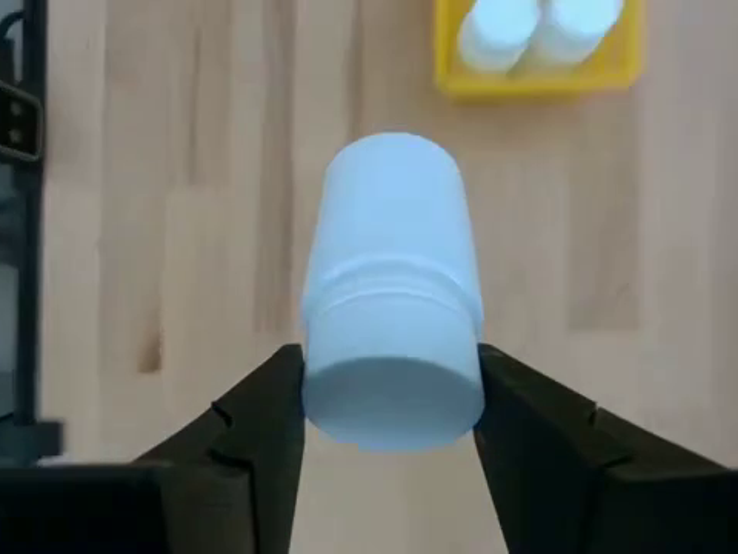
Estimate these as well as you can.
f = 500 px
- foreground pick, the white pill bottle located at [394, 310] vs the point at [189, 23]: the white pill bottle located at [394, 310]
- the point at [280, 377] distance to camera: 0.085 m
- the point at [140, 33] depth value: 0.347 m
